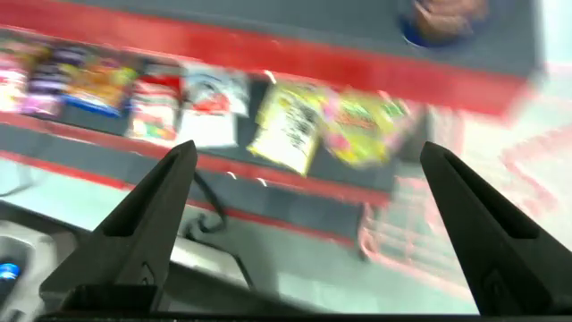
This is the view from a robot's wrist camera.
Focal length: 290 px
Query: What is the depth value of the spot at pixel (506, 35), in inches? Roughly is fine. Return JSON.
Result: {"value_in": 10}
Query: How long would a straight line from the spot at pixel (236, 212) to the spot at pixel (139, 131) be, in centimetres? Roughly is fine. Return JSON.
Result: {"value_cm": 50}
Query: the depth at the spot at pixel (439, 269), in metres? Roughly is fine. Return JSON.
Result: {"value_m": 1.02}
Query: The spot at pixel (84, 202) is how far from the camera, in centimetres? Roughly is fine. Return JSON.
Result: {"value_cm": 124}
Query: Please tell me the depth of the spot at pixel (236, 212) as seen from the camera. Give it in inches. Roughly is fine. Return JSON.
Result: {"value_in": 44}
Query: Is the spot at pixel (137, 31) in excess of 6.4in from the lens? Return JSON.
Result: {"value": true}
